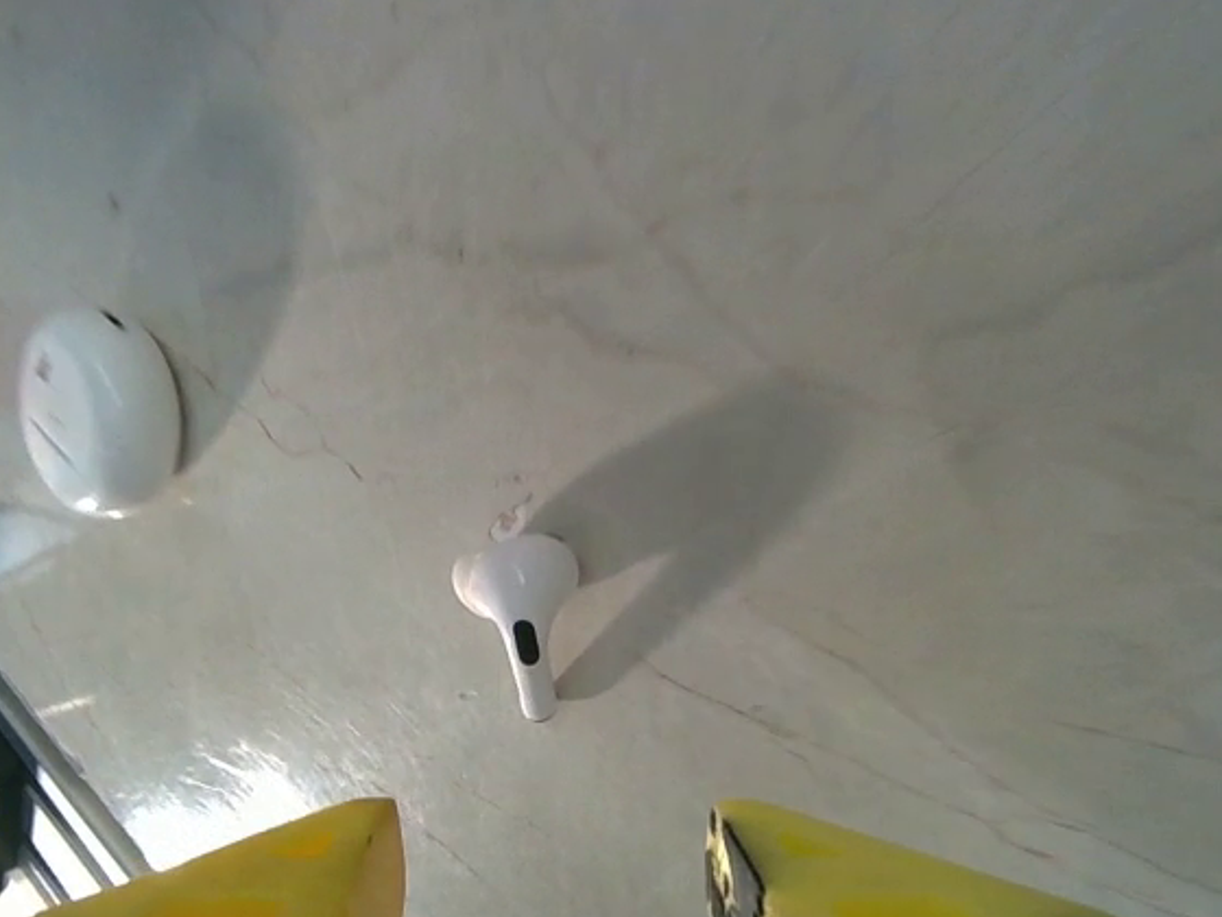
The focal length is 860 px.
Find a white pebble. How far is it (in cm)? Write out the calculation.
Position in the image: (103, 409)
Edge pixels: (100, 311), (100, 516)
Size in pixels = 516 - 311 = 205 px
Actual size ≈ 4.7 cm
Depth = focal length × actual size / size in pixels = 860 × 4.7 / 205 = 19.7 cm
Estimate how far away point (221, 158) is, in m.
0.178
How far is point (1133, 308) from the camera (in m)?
0.091
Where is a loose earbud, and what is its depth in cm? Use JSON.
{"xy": [518, 605], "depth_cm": 13.4}
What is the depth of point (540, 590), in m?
0.136
